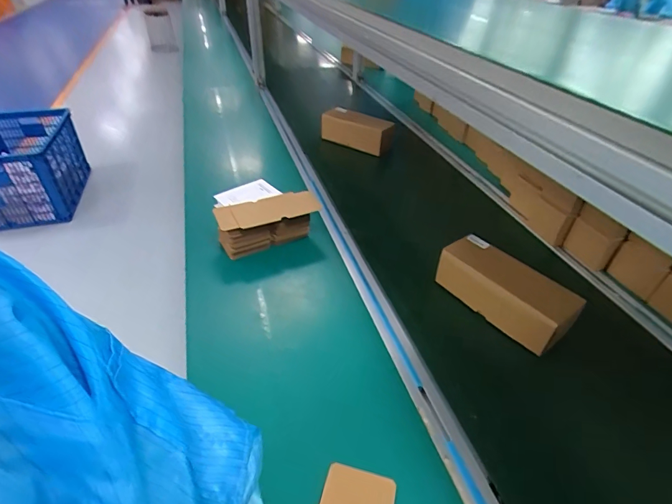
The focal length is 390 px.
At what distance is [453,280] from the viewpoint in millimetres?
714

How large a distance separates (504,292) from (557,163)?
358 millimetres

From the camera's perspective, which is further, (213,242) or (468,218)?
(468,218)

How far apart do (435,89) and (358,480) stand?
47.7cm

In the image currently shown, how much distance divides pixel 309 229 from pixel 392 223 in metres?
0.405

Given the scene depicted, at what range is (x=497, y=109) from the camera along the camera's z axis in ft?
1.195

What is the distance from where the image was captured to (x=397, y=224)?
1.183 metres

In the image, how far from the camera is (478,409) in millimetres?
718

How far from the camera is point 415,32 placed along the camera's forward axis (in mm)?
514

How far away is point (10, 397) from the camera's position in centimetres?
14.3

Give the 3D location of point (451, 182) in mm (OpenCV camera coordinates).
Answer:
(323, -194, 1081)

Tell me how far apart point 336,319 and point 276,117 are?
3.245ft

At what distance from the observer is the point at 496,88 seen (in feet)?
1.221

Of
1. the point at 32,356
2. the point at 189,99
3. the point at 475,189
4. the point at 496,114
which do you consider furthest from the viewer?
the point at 189,99

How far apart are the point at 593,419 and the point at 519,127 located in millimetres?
566

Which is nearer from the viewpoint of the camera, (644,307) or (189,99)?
(644,307)

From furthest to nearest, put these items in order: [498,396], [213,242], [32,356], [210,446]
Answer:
[213,242]
[498,396]
[210,446]
[32,356]

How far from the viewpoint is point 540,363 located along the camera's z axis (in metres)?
0.651

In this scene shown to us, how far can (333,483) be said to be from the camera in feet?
1.495

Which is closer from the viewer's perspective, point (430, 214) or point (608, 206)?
point (608, 206)

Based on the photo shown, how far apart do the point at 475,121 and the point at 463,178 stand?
2.385 ft

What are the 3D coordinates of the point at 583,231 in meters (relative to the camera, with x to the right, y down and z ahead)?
(0.529, -0.045, 0.827)

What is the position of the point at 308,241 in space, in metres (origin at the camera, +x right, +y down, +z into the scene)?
(-0.059, -0.024, 0.839)
